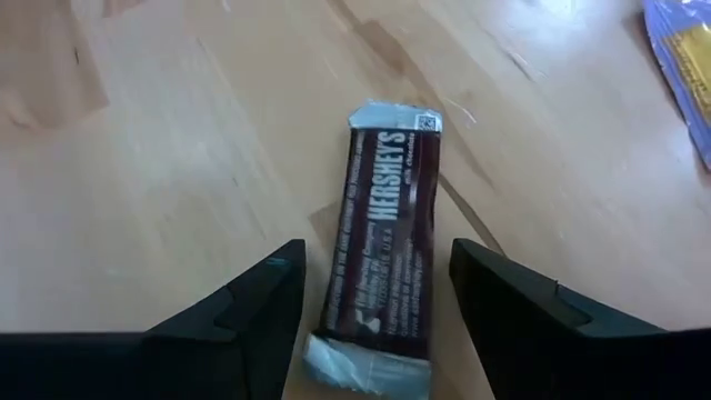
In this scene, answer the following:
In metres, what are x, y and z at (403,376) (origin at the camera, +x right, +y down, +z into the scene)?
(0.011, 0.039, 0.078)

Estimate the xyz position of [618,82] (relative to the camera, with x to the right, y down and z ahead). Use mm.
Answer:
(85, -37, 114)

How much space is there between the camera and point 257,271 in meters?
0.080

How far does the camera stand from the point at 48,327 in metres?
0.090

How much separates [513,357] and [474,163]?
0.056 m

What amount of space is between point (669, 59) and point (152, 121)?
0.549ft

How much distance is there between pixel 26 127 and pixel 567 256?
0.164 meters

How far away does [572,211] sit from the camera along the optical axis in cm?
9.9

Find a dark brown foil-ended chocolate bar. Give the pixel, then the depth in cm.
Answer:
[382,240], 8.8 cm

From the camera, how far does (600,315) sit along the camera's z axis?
0.199ft

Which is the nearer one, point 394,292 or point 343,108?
point 394,292

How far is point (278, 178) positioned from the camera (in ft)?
0.342

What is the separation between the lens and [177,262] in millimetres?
96

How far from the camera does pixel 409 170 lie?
0.094 metres

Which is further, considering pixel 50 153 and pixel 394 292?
pixel 50 153

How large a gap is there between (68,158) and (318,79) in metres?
0.080

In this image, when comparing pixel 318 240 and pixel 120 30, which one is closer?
pixel 318 240

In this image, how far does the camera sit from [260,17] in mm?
126
